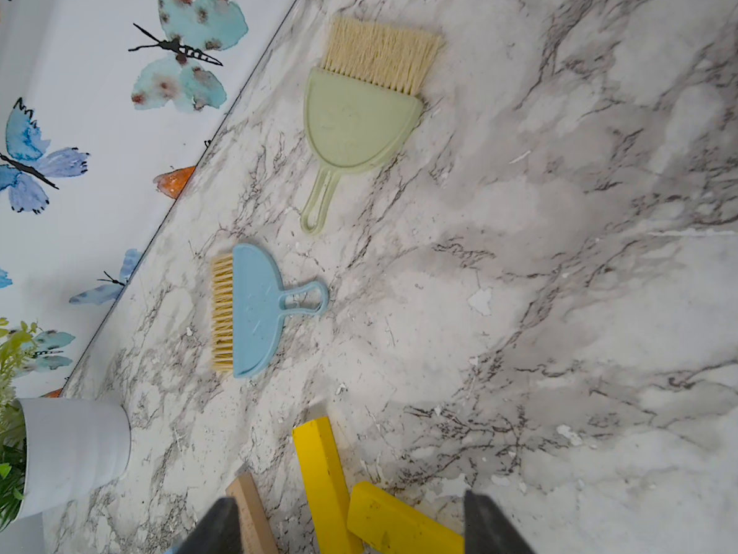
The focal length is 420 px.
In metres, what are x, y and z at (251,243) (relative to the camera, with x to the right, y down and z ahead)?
(-0.116, -0.030, 0.401)

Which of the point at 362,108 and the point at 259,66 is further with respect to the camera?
the point at 259,66

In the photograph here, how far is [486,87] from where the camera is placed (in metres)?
0.27

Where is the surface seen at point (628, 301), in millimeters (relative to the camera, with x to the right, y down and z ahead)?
(127, 11, 215)

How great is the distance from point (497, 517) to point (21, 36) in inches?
18.79

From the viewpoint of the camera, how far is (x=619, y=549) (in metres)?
0.21

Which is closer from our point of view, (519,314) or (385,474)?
(519,314)

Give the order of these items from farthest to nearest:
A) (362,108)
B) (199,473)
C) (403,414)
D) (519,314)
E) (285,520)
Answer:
(199,473)
(285,520)
(362,108)
(403,414)
(519,314)

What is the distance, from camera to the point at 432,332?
0.908 ft

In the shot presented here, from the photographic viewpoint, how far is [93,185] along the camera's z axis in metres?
0.47

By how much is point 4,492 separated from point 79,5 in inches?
18.04

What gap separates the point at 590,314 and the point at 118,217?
54.0 cm

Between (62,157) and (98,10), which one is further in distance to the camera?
(62,157)

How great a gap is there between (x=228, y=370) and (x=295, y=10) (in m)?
0.33

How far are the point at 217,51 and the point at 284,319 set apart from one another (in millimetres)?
271

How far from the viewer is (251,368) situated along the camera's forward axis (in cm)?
37.7

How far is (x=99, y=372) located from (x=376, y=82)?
0.57 m

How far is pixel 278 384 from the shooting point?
362 millimetres

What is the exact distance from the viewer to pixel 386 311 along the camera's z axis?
0.30 metres

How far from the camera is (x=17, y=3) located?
325 millimetres

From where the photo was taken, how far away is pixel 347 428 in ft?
1.02

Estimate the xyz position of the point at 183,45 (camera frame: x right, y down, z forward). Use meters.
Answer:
(-0.184, -0.213, 0.404)

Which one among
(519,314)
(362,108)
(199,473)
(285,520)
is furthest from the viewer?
(199,473)
